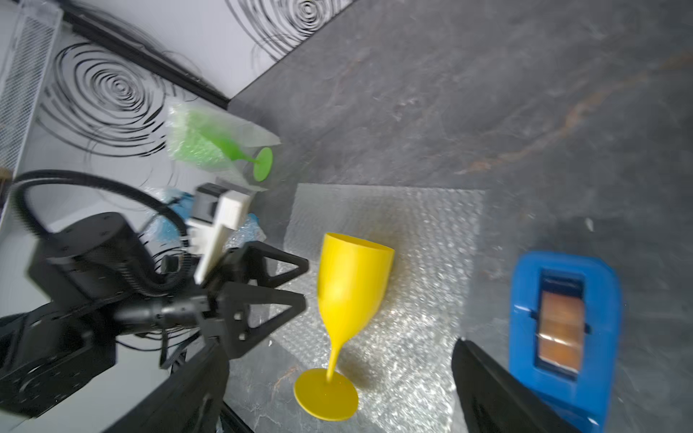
In my own camera frame, to point at the bubble wrap at column 395, row 359 I have to go down.
The yellow goblet at column 354, row 260 is positioned to the gripper's right.
The left/right displacement of the bubble wrap at column 395, row 359 relative to the tool tip is 0.061 m to the right.
The distance from the camera to the bubble wrap at column 395, row 359 is 0.272 m.
